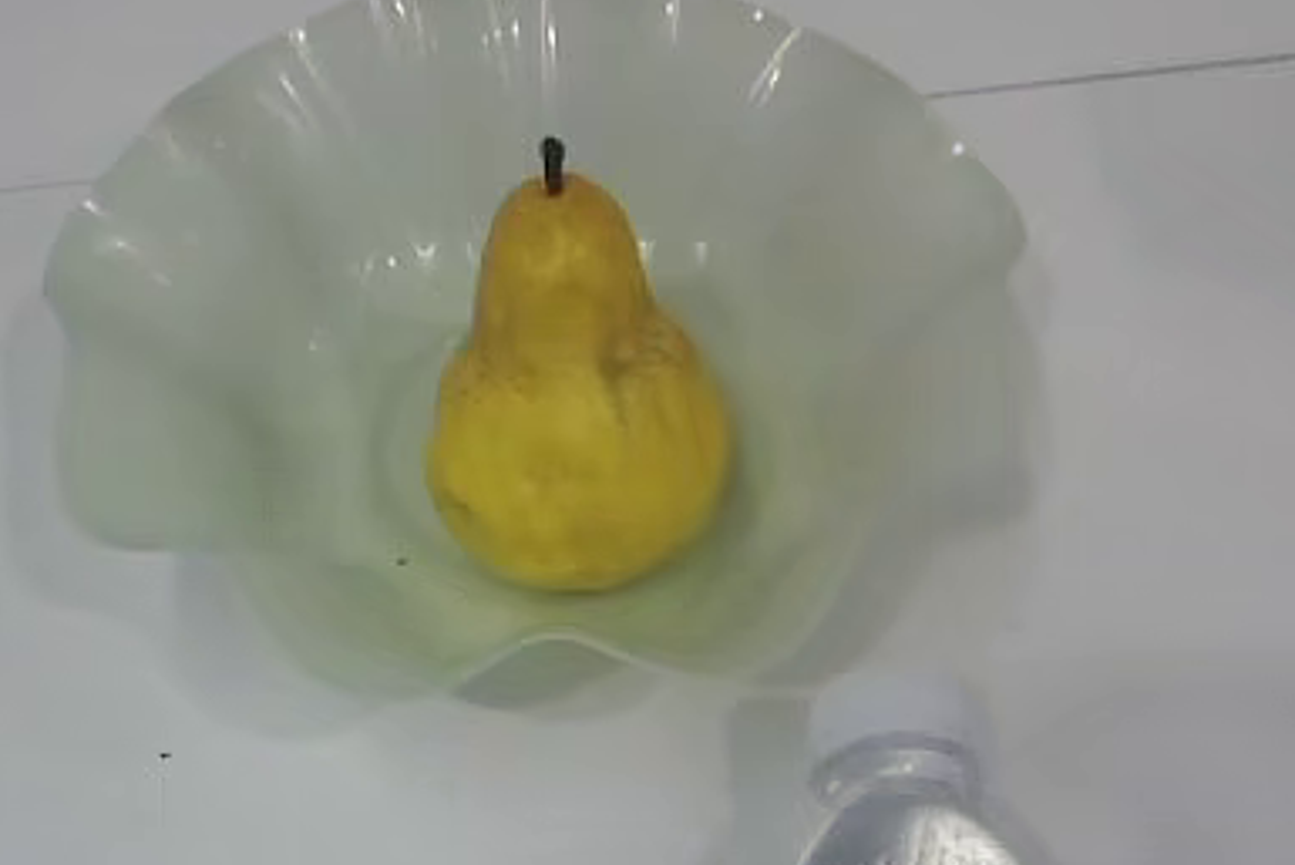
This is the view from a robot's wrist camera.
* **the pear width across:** 6cm
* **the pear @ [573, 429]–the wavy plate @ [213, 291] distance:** 11cm
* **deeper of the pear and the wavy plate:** the wavy plate
